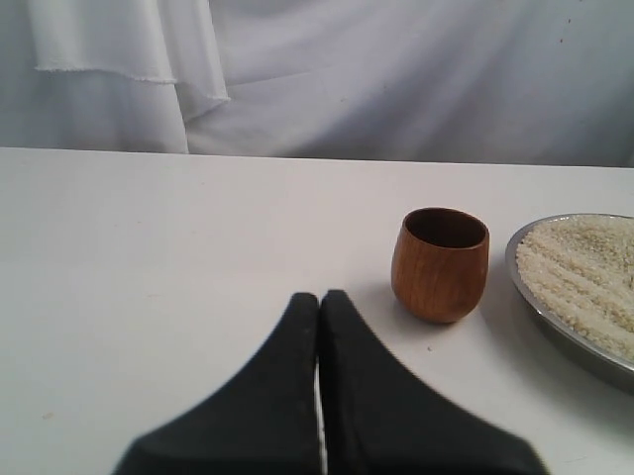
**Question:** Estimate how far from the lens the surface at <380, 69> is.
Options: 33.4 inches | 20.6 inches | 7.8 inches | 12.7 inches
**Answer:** 33.4 inches

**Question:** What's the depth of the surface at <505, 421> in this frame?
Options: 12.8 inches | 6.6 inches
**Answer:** 12.8 inches

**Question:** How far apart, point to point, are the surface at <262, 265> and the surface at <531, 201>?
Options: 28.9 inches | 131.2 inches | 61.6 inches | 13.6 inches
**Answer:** 13.6 inches

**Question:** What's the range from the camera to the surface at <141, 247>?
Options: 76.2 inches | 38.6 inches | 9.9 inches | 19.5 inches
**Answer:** 19.5 inches

